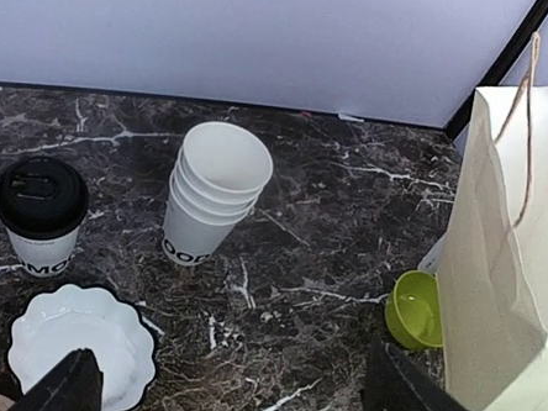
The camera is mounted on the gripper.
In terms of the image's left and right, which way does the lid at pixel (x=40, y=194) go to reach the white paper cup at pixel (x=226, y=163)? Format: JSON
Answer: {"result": "right"}
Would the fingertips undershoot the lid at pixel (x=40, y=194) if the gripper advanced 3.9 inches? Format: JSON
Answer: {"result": true}
